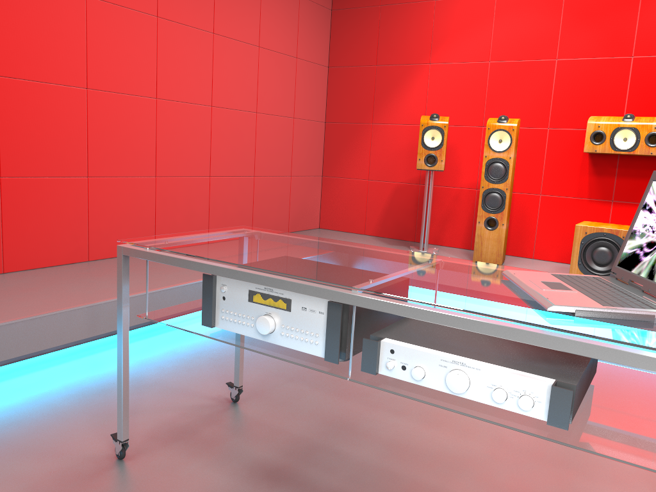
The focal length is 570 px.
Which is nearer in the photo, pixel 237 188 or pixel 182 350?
pixel 182 350

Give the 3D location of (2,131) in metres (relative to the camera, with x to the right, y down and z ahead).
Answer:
(-1.64, -0.58, 2.87)

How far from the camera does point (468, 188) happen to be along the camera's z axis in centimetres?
465

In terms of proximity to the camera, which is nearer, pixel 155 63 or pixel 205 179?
pixel 155 63

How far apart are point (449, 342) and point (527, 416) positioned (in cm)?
22

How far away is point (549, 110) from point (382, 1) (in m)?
1.73

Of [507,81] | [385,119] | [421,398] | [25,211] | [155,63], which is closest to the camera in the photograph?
[421,398]

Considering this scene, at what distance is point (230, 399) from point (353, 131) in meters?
3.43

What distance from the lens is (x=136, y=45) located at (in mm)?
3462

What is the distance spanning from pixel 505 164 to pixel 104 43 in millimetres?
2673

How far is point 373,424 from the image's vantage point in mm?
2084

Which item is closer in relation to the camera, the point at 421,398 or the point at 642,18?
the point at 421,398

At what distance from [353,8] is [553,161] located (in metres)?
2.22

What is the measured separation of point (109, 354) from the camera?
261 cm

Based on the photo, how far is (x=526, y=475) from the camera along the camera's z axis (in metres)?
1.80

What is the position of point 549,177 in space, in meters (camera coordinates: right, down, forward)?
(1.68, -0.52, 4.30)

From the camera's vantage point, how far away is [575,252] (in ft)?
12.1

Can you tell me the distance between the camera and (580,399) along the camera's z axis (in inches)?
44.8

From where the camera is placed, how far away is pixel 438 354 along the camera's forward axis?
1.18m

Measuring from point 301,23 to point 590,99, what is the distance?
7.83 feet

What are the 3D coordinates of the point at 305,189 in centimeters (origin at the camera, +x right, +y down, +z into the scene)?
(-21, -51, 519)

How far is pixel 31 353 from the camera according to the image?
252 cm

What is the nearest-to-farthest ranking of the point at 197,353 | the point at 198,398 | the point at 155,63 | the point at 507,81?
the point at 198,398 < the point at 197,353 < the point at 155,63 < the point at 507,81
